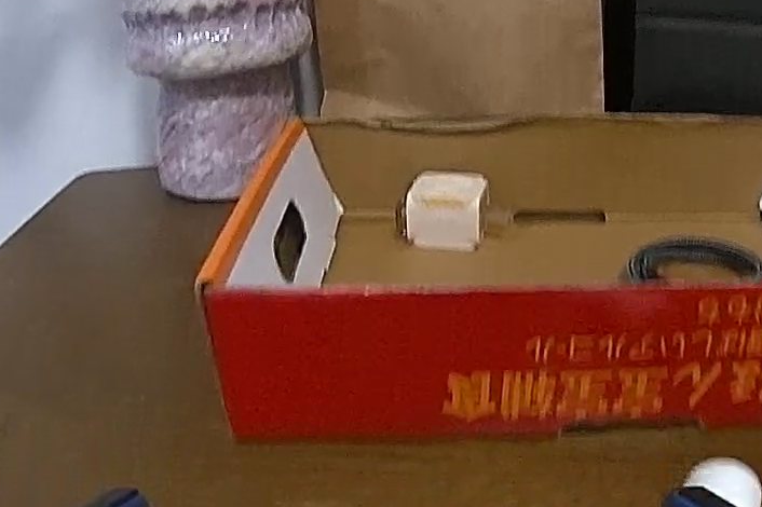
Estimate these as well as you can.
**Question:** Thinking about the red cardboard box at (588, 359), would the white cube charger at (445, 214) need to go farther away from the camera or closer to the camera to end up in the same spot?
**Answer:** closer

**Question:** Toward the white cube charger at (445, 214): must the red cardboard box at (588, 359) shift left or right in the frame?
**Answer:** left

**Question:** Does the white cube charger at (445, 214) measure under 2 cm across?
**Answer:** No.

